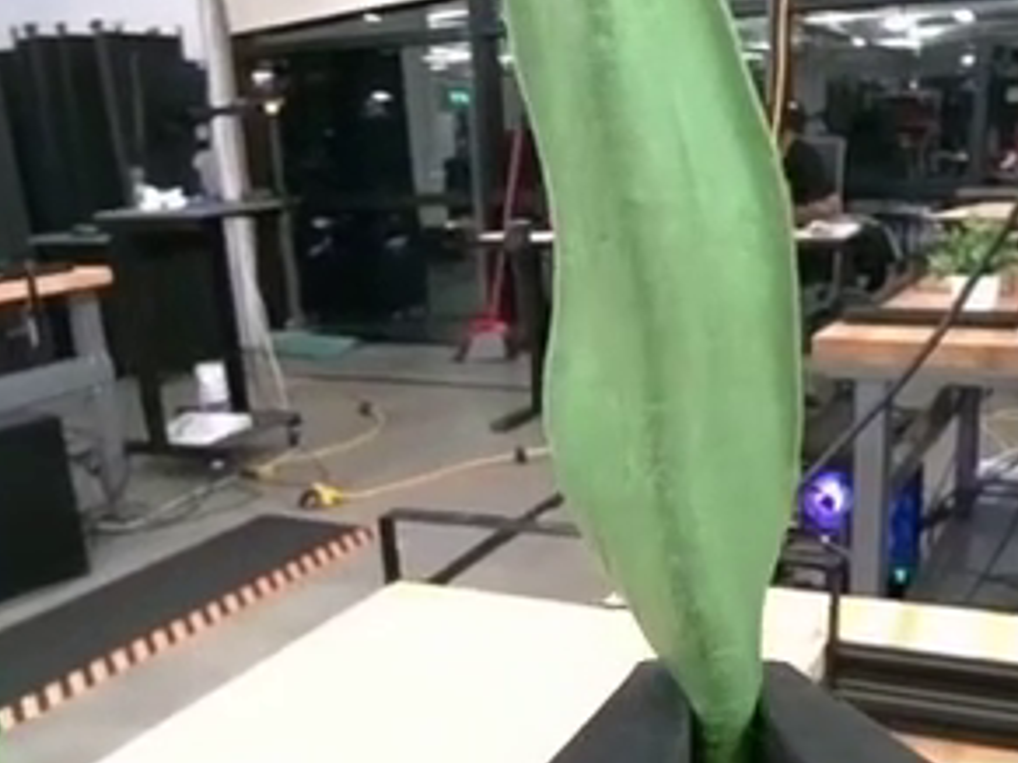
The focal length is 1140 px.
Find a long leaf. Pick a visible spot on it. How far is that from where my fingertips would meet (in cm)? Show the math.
Where the fingertips would meet: pixel (728, 716), depth ≈ 11.0 cm
Long leaf: pixel (673, 365), depth ≈ 9.1 cm
Forward = object depth - fingertip depth = 9.1 - 11.0 = -1.9 cm
Right of the fingertips ≈ -0.6 cm
Down from the fingertips ≈ -3.1 cm
Straight-line distance = √(forward² + right² + down²) = √((-1.9)² + (-0.6)² + (-3.1)²) = 3.7 cm
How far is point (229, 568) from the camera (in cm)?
331.6
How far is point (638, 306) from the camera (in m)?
0.09
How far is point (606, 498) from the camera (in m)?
0.10
